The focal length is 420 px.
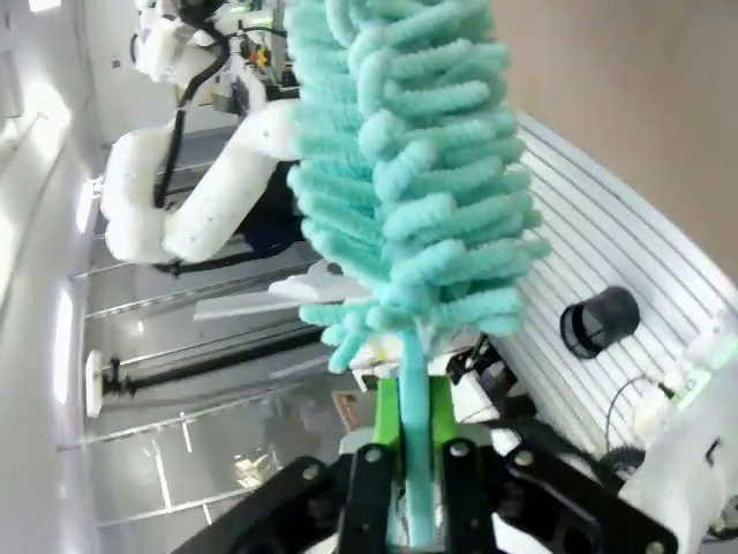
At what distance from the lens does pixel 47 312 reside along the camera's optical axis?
243.5 cm

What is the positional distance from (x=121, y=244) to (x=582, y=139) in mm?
714

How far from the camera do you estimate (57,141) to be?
2983 mm

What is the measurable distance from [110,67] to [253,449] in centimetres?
495.4

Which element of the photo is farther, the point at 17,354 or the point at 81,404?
the point at 81,404

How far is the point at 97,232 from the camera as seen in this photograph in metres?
3.77

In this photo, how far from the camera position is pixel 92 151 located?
4.21 meters

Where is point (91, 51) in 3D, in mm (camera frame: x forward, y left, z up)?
(3901, 3369, 2980)

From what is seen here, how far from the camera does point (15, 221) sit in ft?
6.91

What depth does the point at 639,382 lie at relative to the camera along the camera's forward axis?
0.50m

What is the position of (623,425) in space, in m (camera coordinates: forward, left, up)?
(0.533, -0.407, -0.211)

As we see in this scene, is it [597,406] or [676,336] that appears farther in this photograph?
[597,406]

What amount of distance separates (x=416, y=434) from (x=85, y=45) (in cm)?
587.9

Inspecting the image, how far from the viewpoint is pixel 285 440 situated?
96.43 inches

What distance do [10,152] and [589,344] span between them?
3.29 metres

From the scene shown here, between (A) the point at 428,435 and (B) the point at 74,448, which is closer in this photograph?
(A) the point at 428,435

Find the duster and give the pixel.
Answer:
[404,173]

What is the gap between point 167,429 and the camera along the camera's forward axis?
231.8 centimetres
